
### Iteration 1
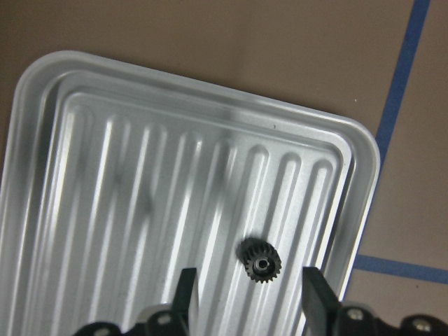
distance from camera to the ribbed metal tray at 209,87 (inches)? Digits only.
7.0

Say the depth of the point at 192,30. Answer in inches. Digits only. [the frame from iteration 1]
7.0

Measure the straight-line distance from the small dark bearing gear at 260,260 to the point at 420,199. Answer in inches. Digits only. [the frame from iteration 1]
4.4


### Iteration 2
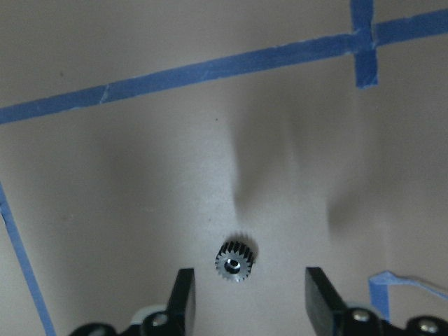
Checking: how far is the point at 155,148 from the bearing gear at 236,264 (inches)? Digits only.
3.3

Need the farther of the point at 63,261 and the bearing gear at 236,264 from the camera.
point at 63,261

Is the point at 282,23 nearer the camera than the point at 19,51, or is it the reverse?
point at 282,23

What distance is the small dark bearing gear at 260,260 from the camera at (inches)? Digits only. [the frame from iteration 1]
7.5

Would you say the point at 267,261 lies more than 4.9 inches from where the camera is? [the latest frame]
yes

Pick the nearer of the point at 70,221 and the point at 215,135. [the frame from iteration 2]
point at 215,135

